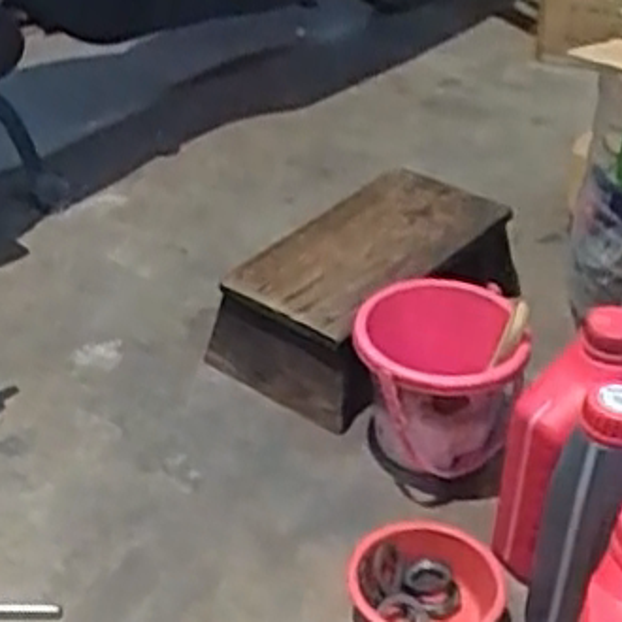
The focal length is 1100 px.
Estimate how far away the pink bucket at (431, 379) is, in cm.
98.4
